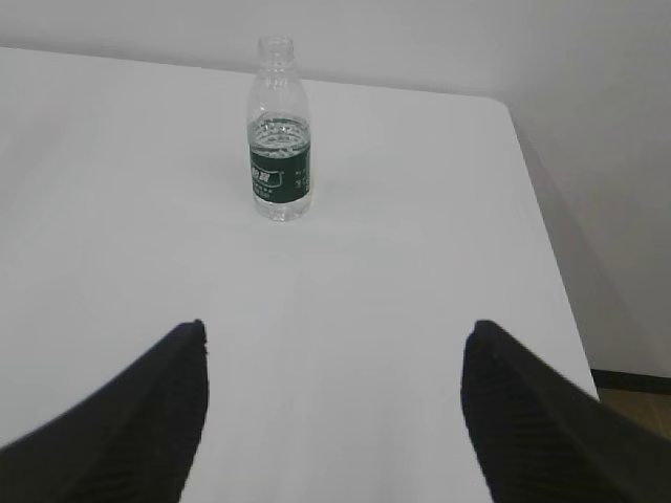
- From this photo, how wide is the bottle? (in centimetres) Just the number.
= 5.5
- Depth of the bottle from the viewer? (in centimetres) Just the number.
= 45.4
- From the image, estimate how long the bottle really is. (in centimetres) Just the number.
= 17.4
